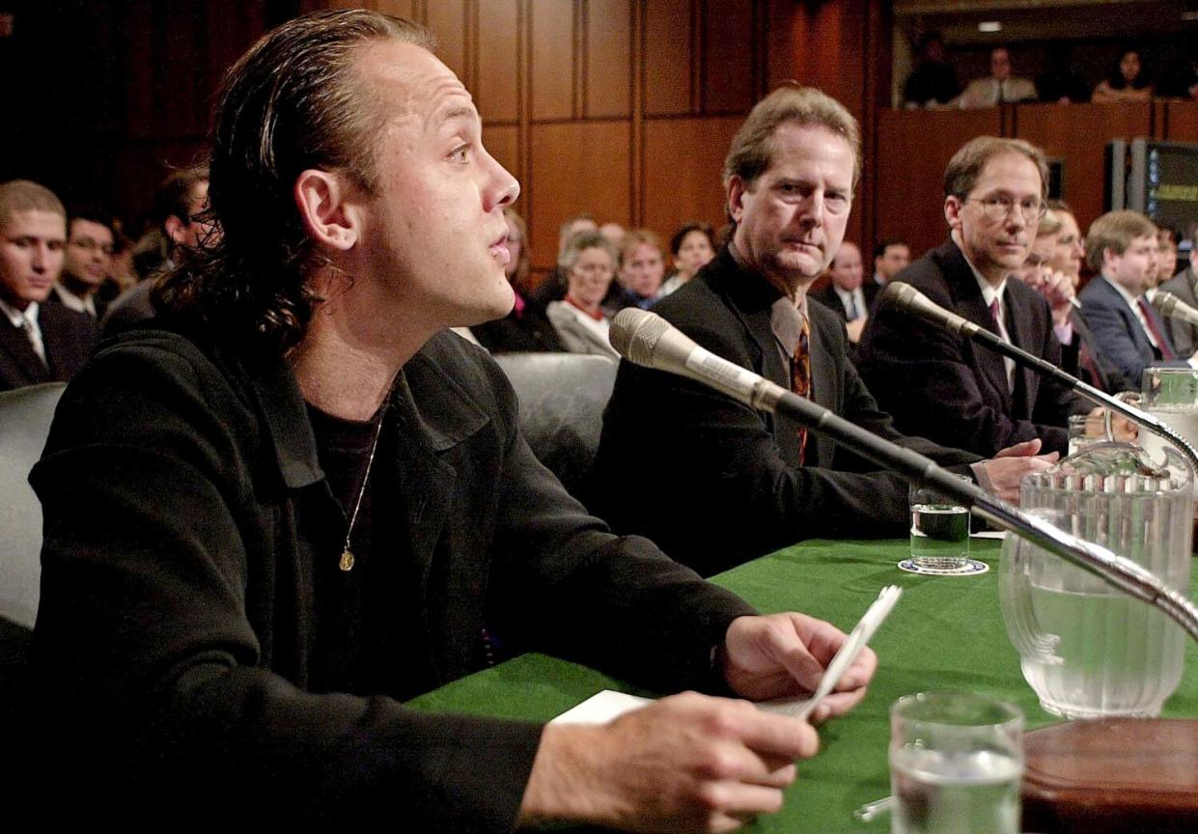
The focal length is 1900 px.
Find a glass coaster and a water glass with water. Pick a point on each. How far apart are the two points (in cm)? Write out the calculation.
Glass coaster: at (945, 571), depth ~ 197.3 cm
Water glass with water: at (938, 530), depth ~ 202.8 cm
Gap across the image ~ 4.0 cm
Depth gap = 202.8 - 197.3 = 5.5 cm
Total distance = sqrt(gap across the image**2 + depth gap**2) = sqrt(4.0**2 + 5.5**2) = 6.8 cm
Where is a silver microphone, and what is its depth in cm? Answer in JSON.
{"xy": [686, 357], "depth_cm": 148.5}
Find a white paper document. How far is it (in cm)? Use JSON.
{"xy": [785, 708], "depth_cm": 150.8}
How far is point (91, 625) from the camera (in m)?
1.364
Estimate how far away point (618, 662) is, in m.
1.628
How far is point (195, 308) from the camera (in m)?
1.630
